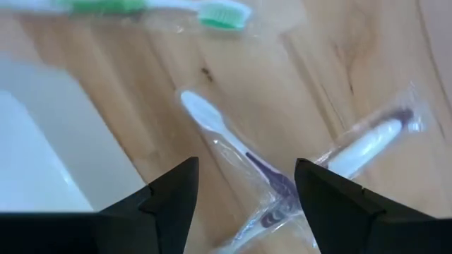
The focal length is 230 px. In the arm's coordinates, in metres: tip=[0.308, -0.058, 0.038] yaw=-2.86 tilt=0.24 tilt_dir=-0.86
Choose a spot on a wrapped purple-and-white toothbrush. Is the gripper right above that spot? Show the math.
Wrapped purple-and-white toothbrush: pixel (236, 159)
Spot straight below the gripper: (248, 145)
Gap right in the image ≈ -0.008 m
Gap up in the image ≈ -0.009 m
Image right, in the arm's axes = (cos(yaw), sin(yaw)) = (cos(-2.86), sin(-2.86)) = (-0.961, -0.278)
Image up, in the arm's axes = (-sin(yaw), cos(yaw)) = (0.278, -0.961)
Move = gap right × image right + gap up × image up = -0.008 × (-0.961, -0.278) + (-0.009) × (0.278, -0.961) = (0.005, 0.011) m
Goal = tip + move = (0.308, -0.058) + (0.005, 0.011) = (0.313, -0.047) m
Distance to move = √(0.005² + 0.011²) = 0.012 m
Lined up (within 0.02 m)? 0.012 < 0.02, so yes
